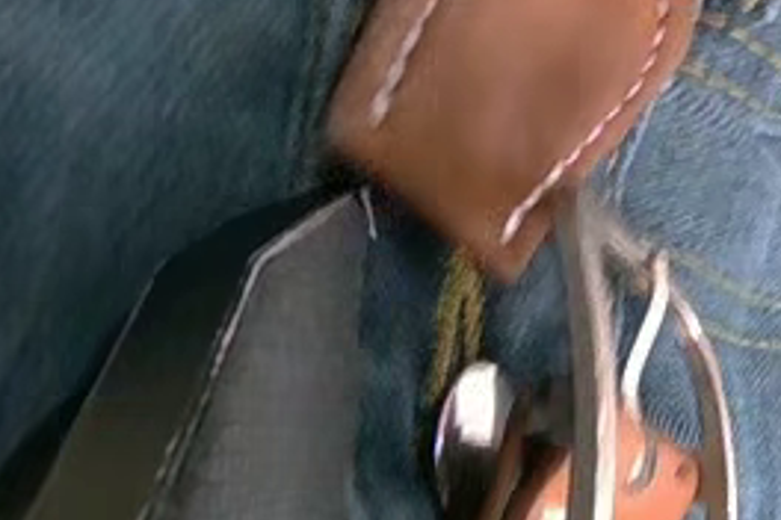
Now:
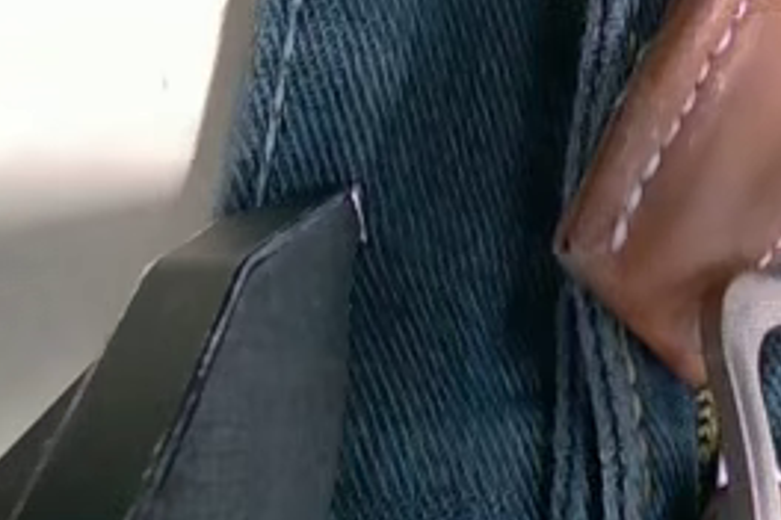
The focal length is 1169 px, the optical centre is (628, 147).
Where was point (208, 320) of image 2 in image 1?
on the gripper
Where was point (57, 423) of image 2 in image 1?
on the gripper
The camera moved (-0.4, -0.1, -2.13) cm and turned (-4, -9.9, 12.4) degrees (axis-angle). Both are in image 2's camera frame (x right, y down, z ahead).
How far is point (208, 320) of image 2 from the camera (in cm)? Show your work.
Same point in image 1: it moves with the camera, so can't triangulate
Depth by eye ≈ 7.4 cm
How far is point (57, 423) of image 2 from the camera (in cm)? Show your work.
Same point in image 1: it moves with the camera, so can't triangulate
Depth by eye ≈ 6.8 cm
